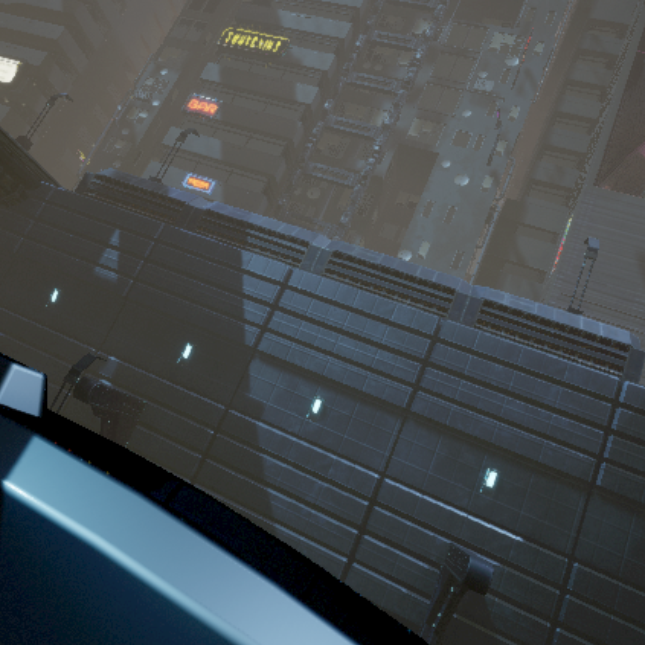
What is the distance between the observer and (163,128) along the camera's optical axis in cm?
3843

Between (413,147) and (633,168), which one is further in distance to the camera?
(633,168)

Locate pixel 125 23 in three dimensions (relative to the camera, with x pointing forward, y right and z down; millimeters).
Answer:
(48319, -19830, -29881)

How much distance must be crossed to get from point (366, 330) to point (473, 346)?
374cm

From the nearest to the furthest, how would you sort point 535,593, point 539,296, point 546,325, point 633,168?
point 535,593, point 546,325, point 539,296, point 633,168

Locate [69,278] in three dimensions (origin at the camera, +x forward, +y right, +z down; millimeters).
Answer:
(20321, -10889, -1874)

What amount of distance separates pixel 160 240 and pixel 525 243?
961 inches

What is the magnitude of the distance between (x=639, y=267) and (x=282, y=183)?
882 inches

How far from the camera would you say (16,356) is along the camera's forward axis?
1914 centimetres

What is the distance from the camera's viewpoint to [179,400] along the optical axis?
1783 centimetres

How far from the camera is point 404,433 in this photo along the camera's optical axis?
16.8m

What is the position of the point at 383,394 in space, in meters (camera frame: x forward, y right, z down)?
(17.15, 2.08, 2.52)

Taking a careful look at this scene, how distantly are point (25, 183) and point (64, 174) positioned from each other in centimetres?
2996

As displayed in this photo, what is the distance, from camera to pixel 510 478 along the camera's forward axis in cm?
1607

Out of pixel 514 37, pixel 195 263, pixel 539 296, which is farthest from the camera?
pixel 514 37

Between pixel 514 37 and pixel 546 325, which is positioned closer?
pixel 546 325

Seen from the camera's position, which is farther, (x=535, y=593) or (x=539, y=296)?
(x=539, y=296)

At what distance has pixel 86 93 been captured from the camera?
4651 centimetres

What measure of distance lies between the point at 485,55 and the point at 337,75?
1101 centimetres

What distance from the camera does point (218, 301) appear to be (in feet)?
62.3

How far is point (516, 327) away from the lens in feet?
58.7

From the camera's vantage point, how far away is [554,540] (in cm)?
1536

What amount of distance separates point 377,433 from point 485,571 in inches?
230
